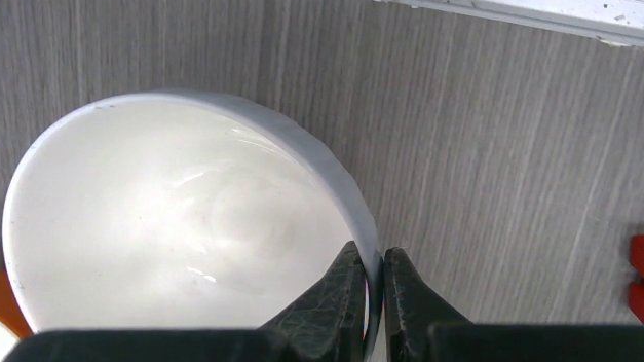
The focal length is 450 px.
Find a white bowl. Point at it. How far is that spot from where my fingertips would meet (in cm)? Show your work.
Where the fingertips would meet: pixel (374, 257), depth ≈ 14.9 cm
White bowl: pixel (185, 213), depth ≈ 16.1 cm
Forward = object depth - fingertip depth = 16.1 - 14.9 = 1.2 cm
Right of the fingertips ≈ -6.9 cm
Down from the fingertips ≈ -1.4 cm
Total distance = sqrt(forward^2 + right^2 + down^2) = sqrt(1.2^2 + (-6.9)^2 + (-1.4)^2) = 7.1 cm
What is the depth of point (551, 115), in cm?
17.9
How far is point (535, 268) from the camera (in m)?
0.198
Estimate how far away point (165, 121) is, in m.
0.135
